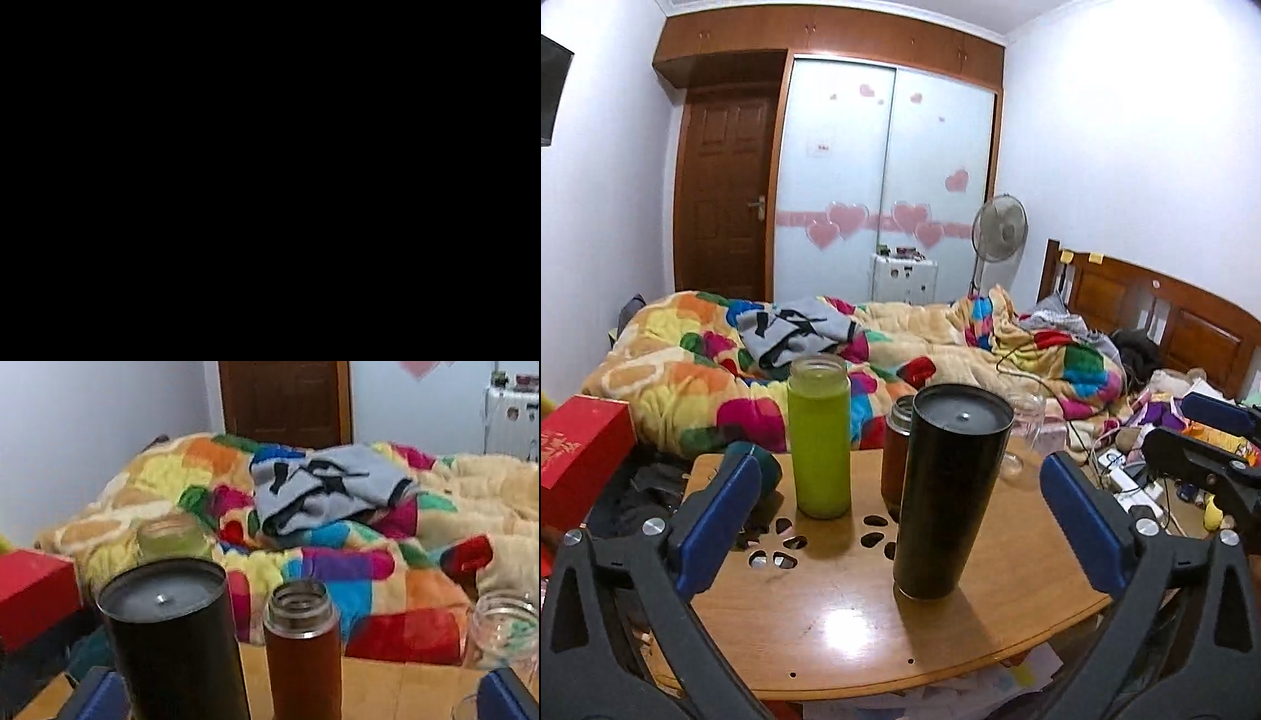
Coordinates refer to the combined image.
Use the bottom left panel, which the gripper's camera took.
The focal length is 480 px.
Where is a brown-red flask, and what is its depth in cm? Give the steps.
Position in the image: (304, 655)
Edge pixels: (267, 661), (341, 654)
Apparent size = sqrt((341 - 267)^2 + (661 - 654)^2) = 74 px
Physical size ≈ 5.8 cm
Distance = focal length * physical size / apparent size = 480 * 5.8 / 74 = 37.6 cm
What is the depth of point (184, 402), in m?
2.748
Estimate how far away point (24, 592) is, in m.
0.652
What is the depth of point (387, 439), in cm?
229.9
